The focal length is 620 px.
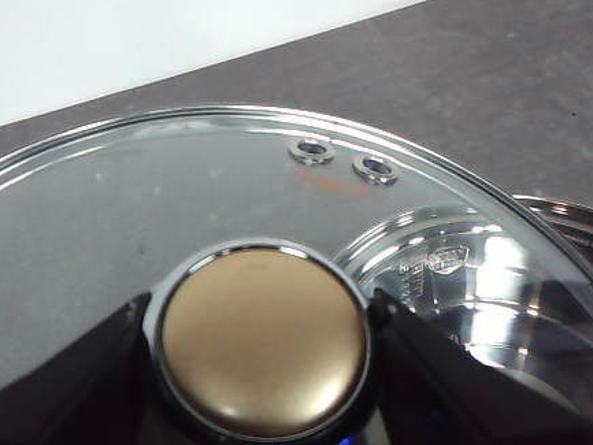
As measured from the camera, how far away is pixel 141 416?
0.114 m

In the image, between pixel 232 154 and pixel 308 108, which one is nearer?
pixel 232 154

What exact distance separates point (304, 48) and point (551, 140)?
34.4 centimetres

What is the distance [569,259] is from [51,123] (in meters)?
0.734

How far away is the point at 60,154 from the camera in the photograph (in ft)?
0.627

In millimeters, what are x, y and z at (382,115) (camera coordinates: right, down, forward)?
(98, -122, 709)

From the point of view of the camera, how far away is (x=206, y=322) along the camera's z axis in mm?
111

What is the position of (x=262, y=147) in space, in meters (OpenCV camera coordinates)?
(-0.011, -0.024, 0.200)

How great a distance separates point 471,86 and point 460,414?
686 millimetres

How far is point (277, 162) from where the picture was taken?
0.198 metres

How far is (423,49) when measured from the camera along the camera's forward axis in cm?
79.0

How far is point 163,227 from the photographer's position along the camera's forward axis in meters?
0.185

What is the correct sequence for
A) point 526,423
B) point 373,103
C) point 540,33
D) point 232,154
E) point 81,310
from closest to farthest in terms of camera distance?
point 526,423 → point 81,310 → point 232,154 → point 373,103 → point 540,33

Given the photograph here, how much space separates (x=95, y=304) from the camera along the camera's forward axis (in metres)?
0.171

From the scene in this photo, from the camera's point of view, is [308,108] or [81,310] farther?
[308,108]

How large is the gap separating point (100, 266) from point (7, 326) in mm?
29

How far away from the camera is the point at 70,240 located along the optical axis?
0.180 metres
